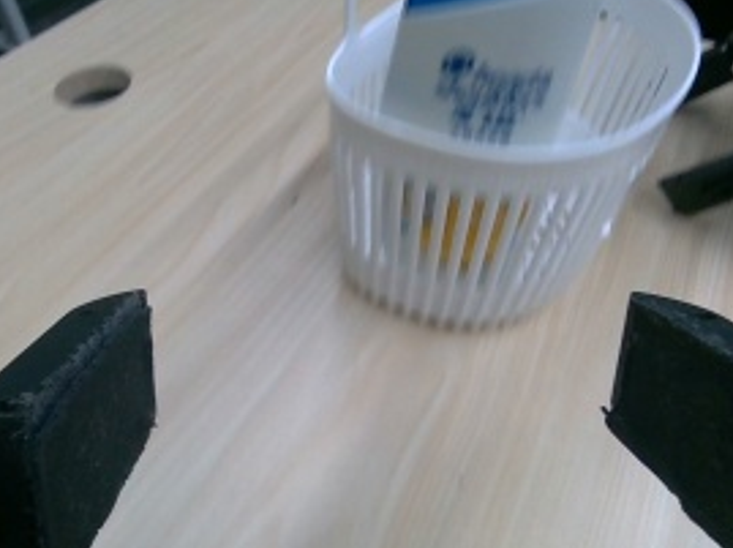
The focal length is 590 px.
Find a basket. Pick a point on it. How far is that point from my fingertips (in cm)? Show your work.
Where the fingertips would meet: pixel (386, 317), depth ~ 11.2 cm
Basket: pixel (475, 222), depth ~ 21.0 cm
Forward = object depth - fingertip depth = 21.0 - 11.2 = 9.8 cm
Right of the fingertips ~ 4.1 cm
Down from the fingertips ~ -2.8 cm
Total distance = sqrt(forward**2 + right**2 + down**2) = sqrt(9.8**2 + 4.1**2 + (-2.8)**2) = 11.0 cm
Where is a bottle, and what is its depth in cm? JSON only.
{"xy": [500, 17], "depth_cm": 18.8}
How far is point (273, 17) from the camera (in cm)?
44.1
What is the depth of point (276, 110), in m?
0.365
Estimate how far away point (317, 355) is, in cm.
25.1
